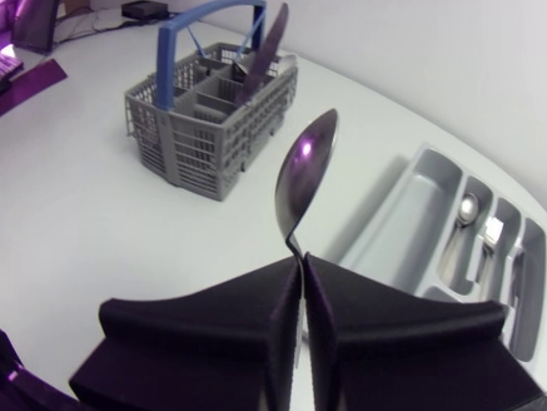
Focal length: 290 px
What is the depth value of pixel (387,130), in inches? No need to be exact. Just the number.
21

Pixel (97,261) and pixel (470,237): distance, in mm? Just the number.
502

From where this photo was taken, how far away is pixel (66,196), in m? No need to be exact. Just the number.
0.33

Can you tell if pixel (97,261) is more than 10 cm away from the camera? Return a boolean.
True

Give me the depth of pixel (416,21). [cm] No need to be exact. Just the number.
49

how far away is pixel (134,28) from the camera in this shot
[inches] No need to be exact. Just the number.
32

